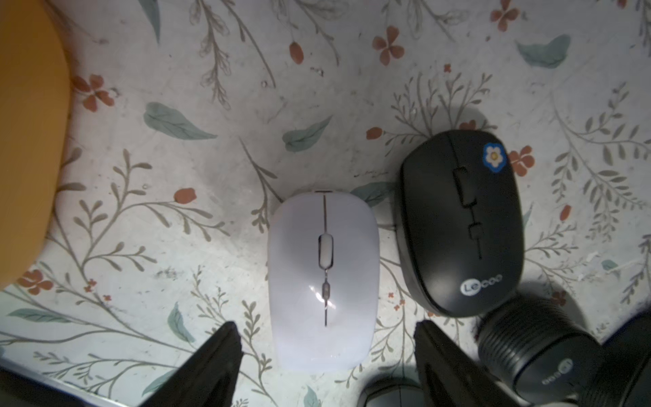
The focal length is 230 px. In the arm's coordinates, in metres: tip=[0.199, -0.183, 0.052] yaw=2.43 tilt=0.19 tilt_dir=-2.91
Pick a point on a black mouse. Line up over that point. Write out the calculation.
Black mouse: pixel (457, 201)
Spot straight below the gripper: (320, 296)
Error right in the picture ≈ 0.065 m
Error up in the picture ≈ 0.046 m
Picture right, in the arm's axes = (cos(yaw), sin(yaw)) = (cos(2.43), sin(2.43)) = (-0.757, 0.653)
Picture up, in the arm's axes = (-sin(yaw), cos(yaw)) = (-0.653, -0.757)
Move = error right · picture right + error up · picture up = 0.065 · (-0.757, 0.653) + 0.046 · (-0.653, -0.757) = (-0.079, 0.008) m
New position = tip + move = (0.199, -0.183) + (-0.079, 0.008) = (0.120, -0.175) m
Distance to move = √((-0.079)² + 0.008²) = 0.079 m
Already lined up (within 0.02 m)? 0.079 ≥ 0.02, so no
